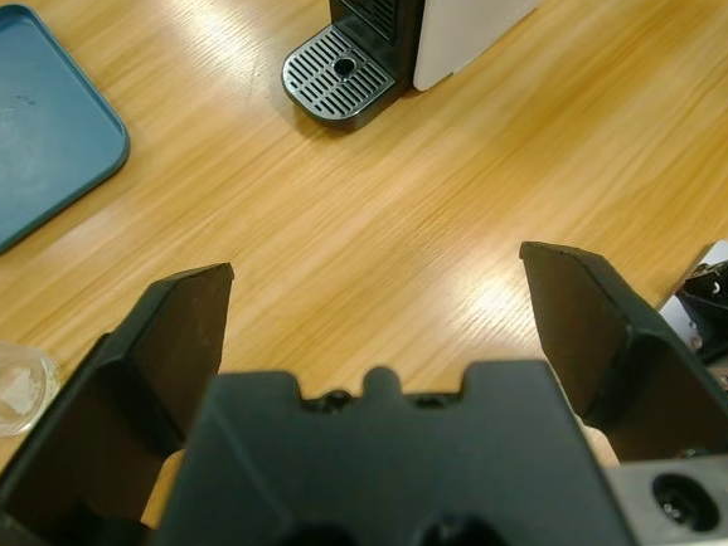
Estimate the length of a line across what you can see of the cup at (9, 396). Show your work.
True span ≈ 6.9 cm
Edge pixels: (9, 344), (9, 437)
Span in pixels = 437 - 344 = 93 px
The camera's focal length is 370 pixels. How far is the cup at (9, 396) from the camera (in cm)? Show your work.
Depth = focal length · true span / span in pixels = 370 · 6.9 / 93 = 27.5 cm
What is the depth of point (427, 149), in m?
0.333
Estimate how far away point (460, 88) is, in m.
0.349
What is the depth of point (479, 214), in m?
0.319
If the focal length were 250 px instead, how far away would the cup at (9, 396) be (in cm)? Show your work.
Depth = focal length · true span / span in pixels = 250 · 6.9 / 93 = 18.5 cm
